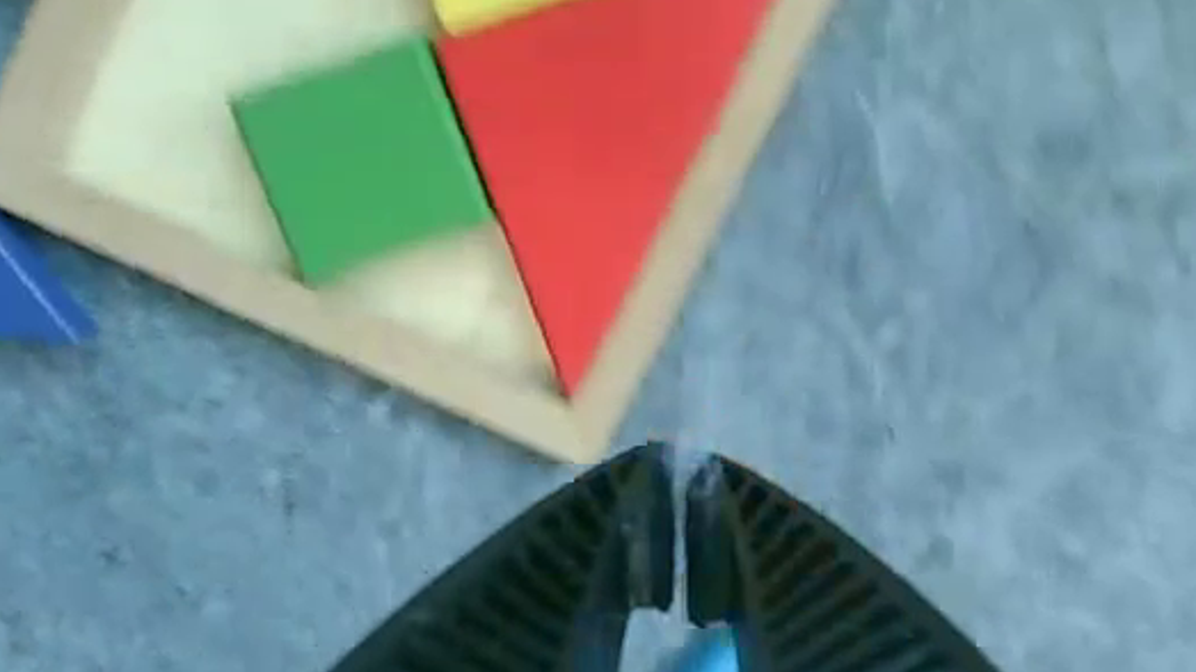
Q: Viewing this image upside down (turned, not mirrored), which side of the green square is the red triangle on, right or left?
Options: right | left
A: left
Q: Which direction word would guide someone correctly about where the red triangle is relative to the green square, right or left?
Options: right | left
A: right
